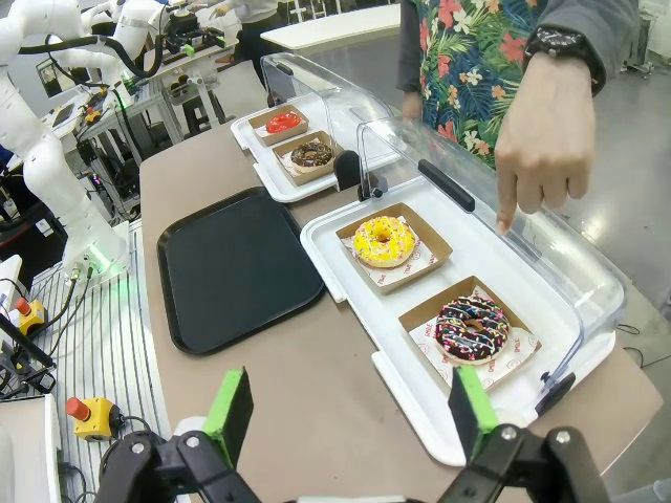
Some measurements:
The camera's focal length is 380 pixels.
From the camera, how far is the black tray located at <235, 266> (centimeters)? A rough figure will do.
Answer:
Roughly 64 cm.
Depth to the yellow donut located at <383, 240>, please. Give it in centimeters. A rough figure will do.
Answer:
Roughly 59 cm.
What distance is there between the black tray located at <235, 266> and the yellow donut located at <383, 240> (centimeters)? A rough figure will do.
Answer:
About 26 cm, straight-line.
is point <150, 292> behind point <150, 471> depth-wise
Answer:
yes
Estimate how far from the lens point <164, 292> is. Give it in centimeters. A rough figure will do.
Answer:
Its depth is about 61 cm.
I want to know how far point <299, 186> is from the camera. Give it in centimeters. A rough figure will do.
Answer:
It's 75 cm away.
